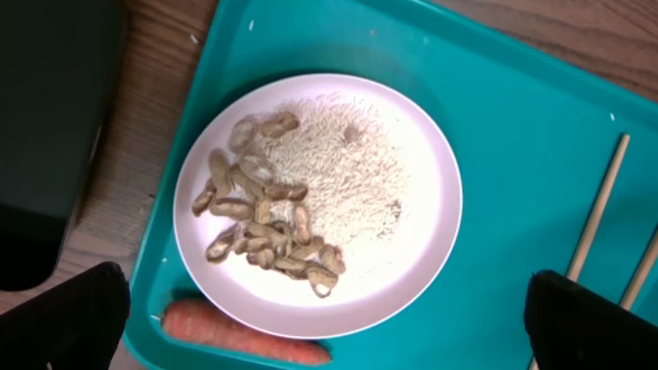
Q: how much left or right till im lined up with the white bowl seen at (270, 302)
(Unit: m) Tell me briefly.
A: Estimate: 0.040 meters left.
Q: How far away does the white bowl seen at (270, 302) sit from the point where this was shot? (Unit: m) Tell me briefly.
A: 0.297 meters.
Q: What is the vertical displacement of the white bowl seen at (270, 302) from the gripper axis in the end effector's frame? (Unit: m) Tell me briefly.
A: 0.164 meters down in the wrist view.
